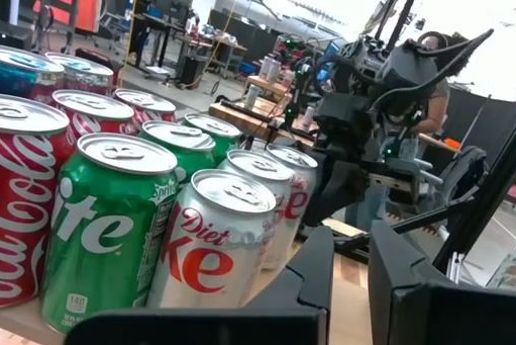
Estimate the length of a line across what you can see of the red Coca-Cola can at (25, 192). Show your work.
Real size ≈ 12.6 cm
Edges: (25, 99), (25, 299)
Size in pixels = 299 - 99 = 200 px
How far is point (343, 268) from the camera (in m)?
0.708
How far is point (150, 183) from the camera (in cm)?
18.5
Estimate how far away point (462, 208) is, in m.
0.707
